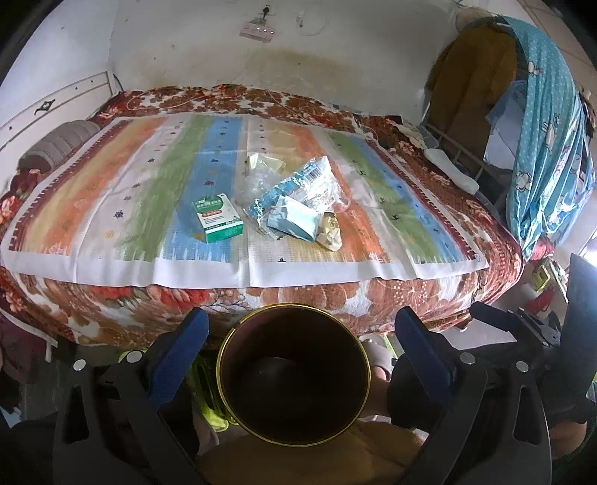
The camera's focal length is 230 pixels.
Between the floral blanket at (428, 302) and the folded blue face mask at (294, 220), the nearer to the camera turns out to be the folded blue face mask.
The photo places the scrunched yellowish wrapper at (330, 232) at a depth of 421 mm.
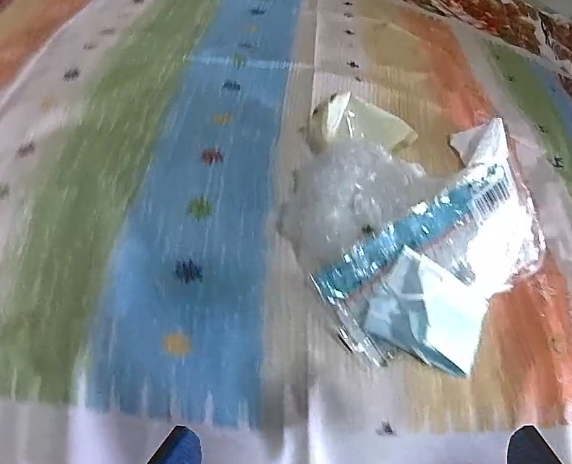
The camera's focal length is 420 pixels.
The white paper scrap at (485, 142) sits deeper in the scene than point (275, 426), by 193 mm.
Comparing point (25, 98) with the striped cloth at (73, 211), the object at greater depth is point (25, 98).
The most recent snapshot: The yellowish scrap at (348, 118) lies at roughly 379 mm from the camera.
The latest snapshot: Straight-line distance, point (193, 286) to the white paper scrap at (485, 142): 353 mm.
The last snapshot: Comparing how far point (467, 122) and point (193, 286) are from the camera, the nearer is point (193, 286).
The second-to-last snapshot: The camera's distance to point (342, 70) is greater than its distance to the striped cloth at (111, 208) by 701 mm.
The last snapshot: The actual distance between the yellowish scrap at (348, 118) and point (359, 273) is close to 166 mm.
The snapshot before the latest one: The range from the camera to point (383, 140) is 1123 mm.
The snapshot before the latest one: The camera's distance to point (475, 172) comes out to 940 mm.
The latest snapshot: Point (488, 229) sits 301 mm from the camera.
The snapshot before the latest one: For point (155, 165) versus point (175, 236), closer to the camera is point (175, 236).
